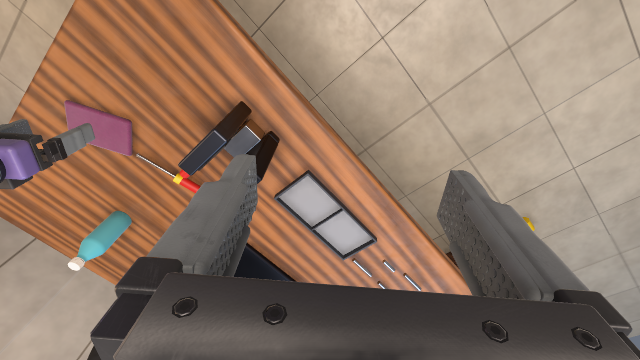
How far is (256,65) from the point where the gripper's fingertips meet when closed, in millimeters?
672

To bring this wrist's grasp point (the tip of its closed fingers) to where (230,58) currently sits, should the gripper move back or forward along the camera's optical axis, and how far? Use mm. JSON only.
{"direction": "forward", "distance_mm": 579}

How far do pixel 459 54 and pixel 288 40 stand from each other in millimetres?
787

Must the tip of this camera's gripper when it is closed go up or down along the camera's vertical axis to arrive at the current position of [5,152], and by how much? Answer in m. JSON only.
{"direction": "up", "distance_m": 0.039}

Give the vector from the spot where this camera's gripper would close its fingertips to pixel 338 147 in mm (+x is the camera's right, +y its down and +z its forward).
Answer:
(37, -95, 684)

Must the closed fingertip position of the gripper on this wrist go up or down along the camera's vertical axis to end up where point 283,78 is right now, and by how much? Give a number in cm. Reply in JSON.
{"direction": "up", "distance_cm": 26.1}

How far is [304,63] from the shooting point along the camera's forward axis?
1.430 meters

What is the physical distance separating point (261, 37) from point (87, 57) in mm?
786

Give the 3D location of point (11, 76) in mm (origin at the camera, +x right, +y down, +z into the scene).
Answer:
(-1632, -548, 1575)

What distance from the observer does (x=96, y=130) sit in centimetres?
84.5

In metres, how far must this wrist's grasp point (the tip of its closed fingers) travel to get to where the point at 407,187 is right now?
1.678

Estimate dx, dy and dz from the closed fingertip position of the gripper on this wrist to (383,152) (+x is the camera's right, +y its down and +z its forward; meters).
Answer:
(0.336, -0.155, 1.494)

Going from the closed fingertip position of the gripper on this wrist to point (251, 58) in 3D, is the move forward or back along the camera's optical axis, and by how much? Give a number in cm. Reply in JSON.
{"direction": "forward", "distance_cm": 57.5}

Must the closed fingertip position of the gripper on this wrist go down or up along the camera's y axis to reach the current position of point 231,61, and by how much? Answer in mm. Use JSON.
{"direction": "up", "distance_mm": 296}

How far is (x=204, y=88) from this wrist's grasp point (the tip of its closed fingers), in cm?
74.0

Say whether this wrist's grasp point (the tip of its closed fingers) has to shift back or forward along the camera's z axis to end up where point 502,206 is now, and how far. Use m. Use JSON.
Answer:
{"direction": "back", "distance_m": 0.036}

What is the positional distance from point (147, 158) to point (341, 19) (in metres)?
0.989

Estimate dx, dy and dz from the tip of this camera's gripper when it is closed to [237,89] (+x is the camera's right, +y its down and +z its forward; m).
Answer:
(-0.229, -0.238, 0.618)

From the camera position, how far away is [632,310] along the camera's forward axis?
85.12 inches

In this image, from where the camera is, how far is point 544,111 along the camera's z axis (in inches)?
57.68
